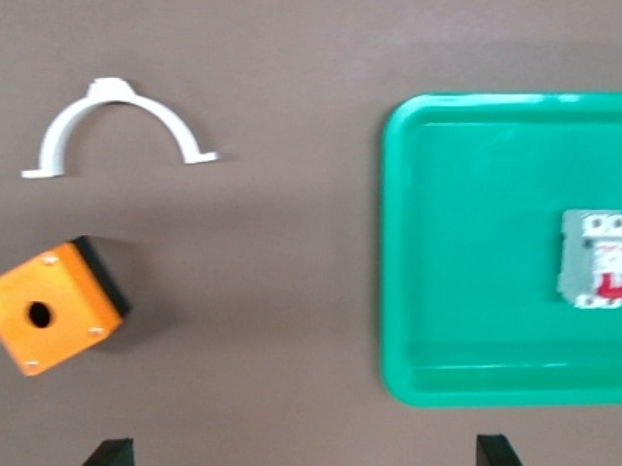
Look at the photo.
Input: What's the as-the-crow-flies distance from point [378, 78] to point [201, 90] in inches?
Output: ~5.6 inches.
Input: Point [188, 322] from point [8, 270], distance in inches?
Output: ~6.2 inches.
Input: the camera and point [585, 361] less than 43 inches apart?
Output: Yes.
